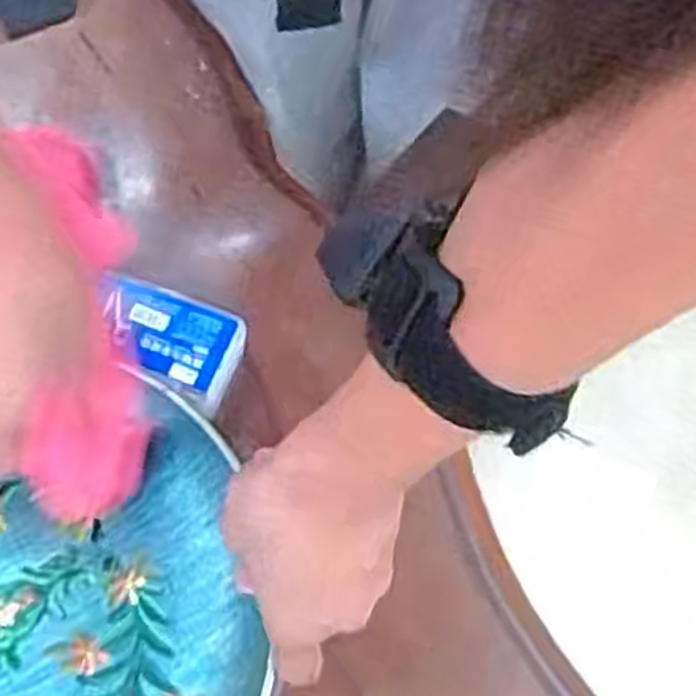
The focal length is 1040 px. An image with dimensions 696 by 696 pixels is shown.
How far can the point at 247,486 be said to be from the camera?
0.374 m

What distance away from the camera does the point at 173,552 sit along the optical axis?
0.460 metres

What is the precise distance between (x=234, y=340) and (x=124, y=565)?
0.115 m

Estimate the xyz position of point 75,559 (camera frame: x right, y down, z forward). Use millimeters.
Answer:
(-121, 92, 459)

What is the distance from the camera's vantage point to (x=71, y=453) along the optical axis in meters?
0.441

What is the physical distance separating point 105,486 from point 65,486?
0.055ft

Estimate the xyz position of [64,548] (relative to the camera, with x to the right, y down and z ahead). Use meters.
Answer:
(-0.127, 0.087, 0.460)

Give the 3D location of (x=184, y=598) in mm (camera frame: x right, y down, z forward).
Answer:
(-72, 106, 452)

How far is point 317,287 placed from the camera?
0.541 m

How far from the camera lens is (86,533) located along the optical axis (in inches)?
18.23

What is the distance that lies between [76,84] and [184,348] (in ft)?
0.619

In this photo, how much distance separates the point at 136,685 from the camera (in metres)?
0.437

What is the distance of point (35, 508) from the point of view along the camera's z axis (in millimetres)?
465

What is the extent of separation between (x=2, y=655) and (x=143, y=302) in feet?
0.548

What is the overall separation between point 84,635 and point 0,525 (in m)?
0.062

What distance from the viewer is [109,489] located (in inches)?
17.41

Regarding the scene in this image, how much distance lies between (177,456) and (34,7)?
21.6 centimetres

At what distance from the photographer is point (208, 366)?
1.599ft
